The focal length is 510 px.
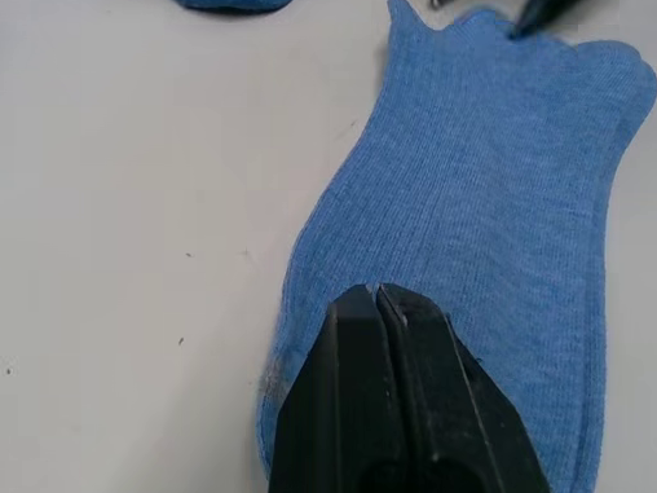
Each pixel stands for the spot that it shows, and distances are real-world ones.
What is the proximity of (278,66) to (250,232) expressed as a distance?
0.095m

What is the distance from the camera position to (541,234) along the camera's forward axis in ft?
0.436

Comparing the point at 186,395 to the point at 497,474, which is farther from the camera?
the point at 186,395

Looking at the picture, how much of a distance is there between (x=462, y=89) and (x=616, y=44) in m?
0.065

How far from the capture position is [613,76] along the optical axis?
17.4 cm

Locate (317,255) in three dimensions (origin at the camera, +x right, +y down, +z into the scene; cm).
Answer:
(-0.3, 0.2, 12.4)

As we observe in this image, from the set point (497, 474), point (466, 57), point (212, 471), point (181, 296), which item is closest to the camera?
point (497, 474)

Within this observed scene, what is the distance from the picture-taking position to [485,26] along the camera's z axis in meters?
0.205

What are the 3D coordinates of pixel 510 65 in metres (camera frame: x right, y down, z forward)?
(0.067, -0.067, 0.188)

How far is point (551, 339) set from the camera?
4.48 inches

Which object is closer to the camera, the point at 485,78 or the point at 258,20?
the point at 485,78

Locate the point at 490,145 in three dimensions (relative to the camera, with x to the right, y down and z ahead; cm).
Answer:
(4.9, -3.1, 15.5)

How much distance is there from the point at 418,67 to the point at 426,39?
1.9 centimetres

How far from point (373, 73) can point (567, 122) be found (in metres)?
0.080

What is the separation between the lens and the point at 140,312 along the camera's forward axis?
0.145 meters

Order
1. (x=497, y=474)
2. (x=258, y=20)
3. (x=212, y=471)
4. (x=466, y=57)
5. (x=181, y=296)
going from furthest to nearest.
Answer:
(x=258, y=20) → (x=466, y=57) → (x=181, y=296) → (x=212, y=471) → (x=497, y=474)

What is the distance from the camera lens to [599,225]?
0.455 feet

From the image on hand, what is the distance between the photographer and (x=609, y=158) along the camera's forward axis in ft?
0.505

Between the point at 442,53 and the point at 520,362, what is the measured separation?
0.400 feet

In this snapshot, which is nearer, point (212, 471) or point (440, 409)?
point (440, 409)

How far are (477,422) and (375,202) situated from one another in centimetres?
8.1

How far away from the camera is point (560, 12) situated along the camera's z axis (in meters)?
0.220

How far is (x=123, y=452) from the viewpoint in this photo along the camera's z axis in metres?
0.120
